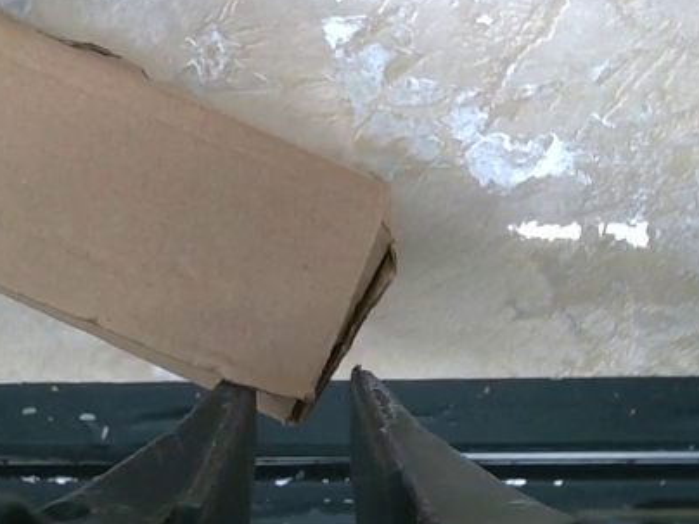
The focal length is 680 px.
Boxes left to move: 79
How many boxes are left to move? There are 79 boxes left to move.
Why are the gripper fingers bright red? They aren't red; the gripper fingers are dark, close to black.
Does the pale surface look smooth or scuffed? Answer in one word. Scuffed
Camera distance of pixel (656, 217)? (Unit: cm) 23.9 centimetres
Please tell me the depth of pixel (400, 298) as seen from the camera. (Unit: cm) 24.8 centimetres
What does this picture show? A brown cardboard box lies on a worn, pale surface with a dark strip along its edge, and two dark gripper fingers reach in from the bottom.
